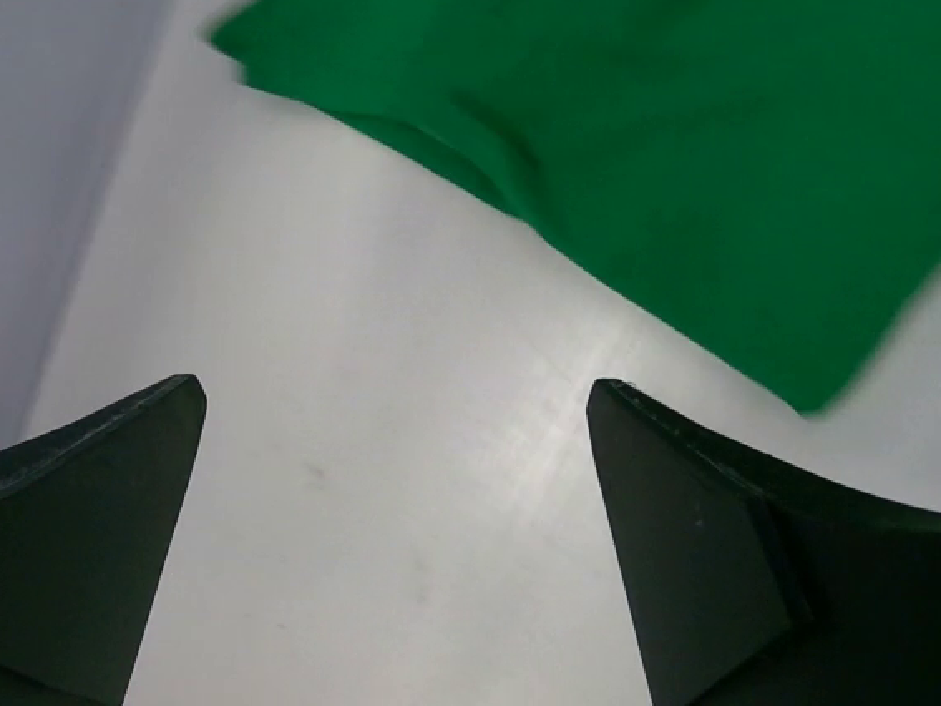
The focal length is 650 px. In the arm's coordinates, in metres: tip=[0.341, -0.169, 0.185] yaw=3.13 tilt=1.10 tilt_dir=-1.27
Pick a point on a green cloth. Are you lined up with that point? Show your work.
Green cloth: at (706, 95)
Spot straight below the gripper: (600, 397)
Offset right in the picture ~ 0.053 m
Offset up in the picture ~ 0.128 m
Picture right, in the arm's axes = (cos(yaw), sin(yaw)) = (cos(3.13), sin(3.13)) = (-1.000, 0.012)
Picture up, in the arm's axes = (-sin(yaw), cos(yaw)) = (-0.012, -1.000)
Move = offset right * picture right + offset up * picture up = 0.053 * (-1.000, 0.012) + 0.128 * (-0.012, -1.000) = (-0.055, -0.127) m
Target = tip + move = (0.341, -0.169) + (-0.055, -0.127) = (0.286, -0.296) m
Length of the move = sqrt((-0.055)**2 + (-0.127)**2) = 0.138 m
Lined up (within 0.02 m)? 0.138 >= 0.02, so no
